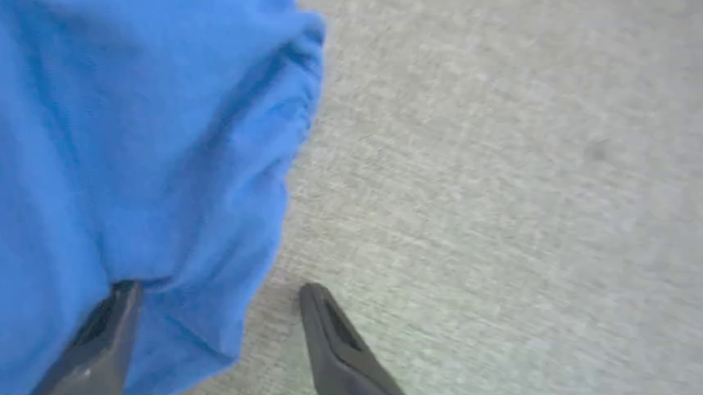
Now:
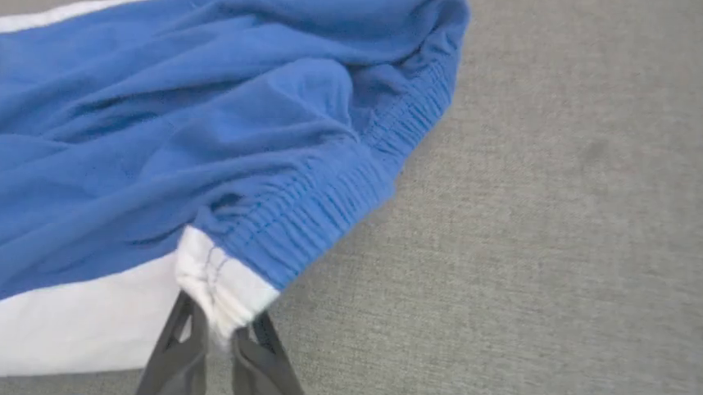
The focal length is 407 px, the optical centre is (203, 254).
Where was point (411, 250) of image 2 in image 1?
[502, 248]
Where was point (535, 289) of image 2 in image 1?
[634, 334]
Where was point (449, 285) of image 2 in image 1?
[536, 310]
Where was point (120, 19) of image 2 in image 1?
out of view
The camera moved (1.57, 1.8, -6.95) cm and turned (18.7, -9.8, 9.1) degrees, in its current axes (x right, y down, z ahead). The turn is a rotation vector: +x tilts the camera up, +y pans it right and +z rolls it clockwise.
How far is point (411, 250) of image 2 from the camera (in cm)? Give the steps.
Match in image 1: (502, 248)
Lens distortion: small
Corrected for the turn = (502, 248) rotated by (-18.7, 9.8, -9.1) degrees = (644, 330)
Shift in x = 644 - 411 = 233 px
Pixels from centre = 644 - 203 = 441 px
Depth = (focal length * move right - pixels from centre * move ahead) / shift = (407 * 1.57 - 441 * (-6.95)) / 233 = (638.99 - (-3064.95)) / 233 = 3703.94 / 233 = 15.9 cm
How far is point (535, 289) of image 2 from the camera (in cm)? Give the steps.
Match in image 1: (634, 334)
Lens distortion: too large to triangulate
Depth ~ 14.3 cm
